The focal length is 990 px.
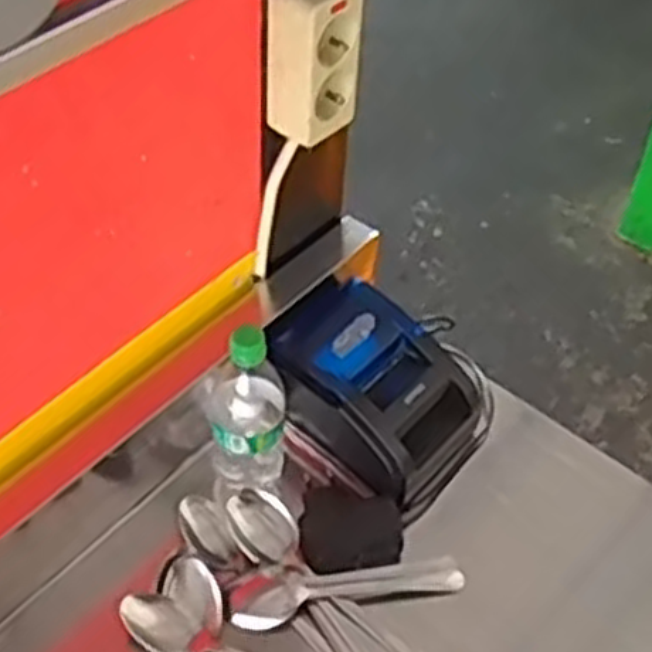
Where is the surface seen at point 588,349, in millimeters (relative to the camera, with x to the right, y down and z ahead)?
(565, 49, 2159)

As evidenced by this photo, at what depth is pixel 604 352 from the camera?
215.0 centimetres

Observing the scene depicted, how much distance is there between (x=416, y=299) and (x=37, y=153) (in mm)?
1623

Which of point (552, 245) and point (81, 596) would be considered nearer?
point (81, 596)

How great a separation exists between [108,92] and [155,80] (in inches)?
1.56

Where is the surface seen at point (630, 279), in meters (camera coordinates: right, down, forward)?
(0.682, -0.104, 2.246)

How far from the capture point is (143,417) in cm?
84.8

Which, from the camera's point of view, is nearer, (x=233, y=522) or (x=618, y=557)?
(x=233, y=522)

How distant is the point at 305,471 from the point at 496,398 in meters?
0.177

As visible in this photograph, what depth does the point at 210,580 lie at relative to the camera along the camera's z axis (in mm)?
720

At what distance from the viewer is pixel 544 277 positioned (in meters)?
2.260

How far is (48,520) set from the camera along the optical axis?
80.7 cm

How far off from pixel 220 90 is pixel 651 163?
166.6 centimetres

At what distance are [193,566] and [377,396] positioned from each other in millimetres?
198

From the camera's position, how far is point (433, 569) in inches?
29.52

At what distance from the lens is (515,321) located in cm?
209.7

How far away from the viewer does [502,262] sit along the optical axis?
2.278m

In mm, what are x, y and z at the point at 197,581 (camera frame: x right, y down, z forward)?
(-91, 181, 717)

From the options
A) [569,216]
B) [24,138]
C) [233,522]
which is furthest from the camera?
[569,216]

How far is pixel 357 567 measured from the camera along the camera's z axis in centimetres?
75.6

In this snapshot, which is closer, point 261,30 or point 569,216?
point 261,30

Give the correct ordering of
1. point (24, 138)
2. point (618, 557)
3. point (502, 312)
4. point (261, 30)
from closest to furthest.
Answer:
point (24, 138)
point (261, 30)
point (618, 557)
point (502, 312)

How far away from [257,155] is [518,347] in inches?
54.88
